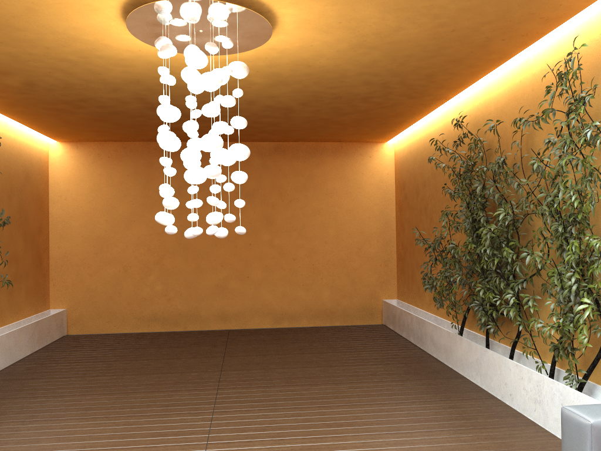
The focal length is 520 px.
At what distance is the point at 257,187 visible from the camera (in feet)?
27.6

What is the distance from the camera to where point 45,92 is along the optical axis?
538cm

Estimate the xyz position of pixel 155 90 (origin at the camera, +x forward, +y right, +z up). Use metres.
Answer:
(5.37, -1.50, 1.39)

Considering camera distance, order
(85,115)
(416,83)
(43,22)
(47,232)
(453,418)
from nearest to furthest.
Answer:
(43,22) < (453,418) < (416,83) < (85,115) < (47,232)

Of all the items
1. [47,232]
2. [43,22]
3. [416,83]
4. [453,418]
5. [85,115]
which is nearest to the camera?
[43,22]

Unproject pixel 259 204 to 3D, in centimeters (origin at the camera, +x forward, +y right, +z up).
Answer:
(840, -66, 35)

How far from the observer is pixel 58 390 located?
5.08 meters

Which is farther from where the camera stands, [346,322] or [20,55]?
[346,322]

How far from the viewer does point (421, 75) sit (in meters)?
5.00

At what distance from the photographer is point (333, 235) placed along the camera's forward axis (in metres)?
8.51

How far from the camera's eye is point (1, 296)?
6.48 metres

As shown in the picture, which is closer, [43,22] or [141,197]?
[43,22]

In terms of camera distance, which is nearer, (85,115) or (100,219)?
(85,115)

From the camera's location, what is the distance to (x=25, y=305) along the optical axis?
717 centimetres

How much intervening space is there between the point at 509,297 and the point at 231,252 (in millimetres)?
4992

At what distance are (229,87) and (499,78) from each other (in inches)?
105

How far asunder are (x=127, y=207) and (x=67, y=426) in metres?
4.60

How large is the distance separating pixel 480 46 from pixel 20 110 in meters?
5.12

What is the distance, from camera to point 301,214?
8.47 metres

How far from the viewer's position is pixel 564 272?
3.65m

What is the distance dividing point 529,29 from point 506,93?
41.2 inches

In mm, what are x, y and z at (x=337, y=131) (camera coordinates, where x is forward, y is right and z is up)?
(7638, 538, 1382)

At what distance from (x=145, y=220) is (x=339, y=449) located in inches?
221
